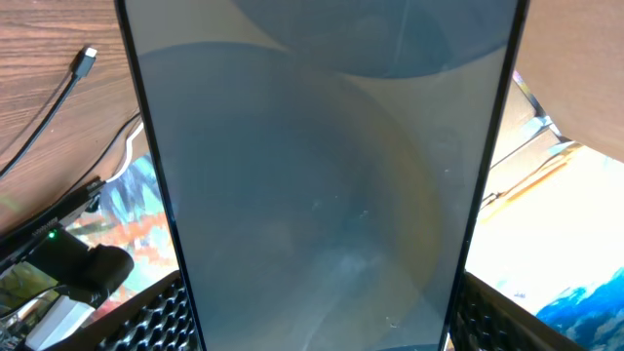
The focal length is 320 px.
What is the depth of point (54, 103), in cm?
29.4
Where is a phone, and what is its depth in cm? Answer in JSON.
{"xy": [322, 101], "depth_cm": 6.8}
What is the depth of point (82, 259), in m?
0.48
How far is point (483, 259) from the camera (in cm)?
111.6
